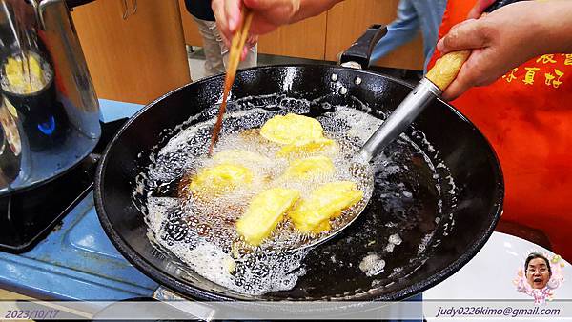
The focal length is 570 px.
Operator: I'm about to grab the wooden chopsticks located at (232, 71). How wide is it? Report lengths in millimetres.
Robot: Probably around 9 millimetres.
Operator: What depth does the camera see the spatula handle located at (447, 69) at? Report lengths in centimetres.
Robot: It's 57.6 centimetres away.
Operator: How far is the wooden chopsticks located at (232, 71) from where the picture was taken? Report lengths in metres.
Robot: Close to 0.562 metres.
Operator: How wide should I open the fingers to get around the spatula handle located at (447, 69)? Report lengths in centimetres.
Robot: Just about 2.5 centimetres.
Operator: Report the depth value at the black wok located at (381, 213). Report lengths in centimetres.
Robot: 54.9 centimetres from the camera.
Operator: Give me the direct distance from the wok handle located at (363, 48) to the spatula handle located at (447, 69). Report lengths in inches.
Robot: It comes to 6.0 inches.
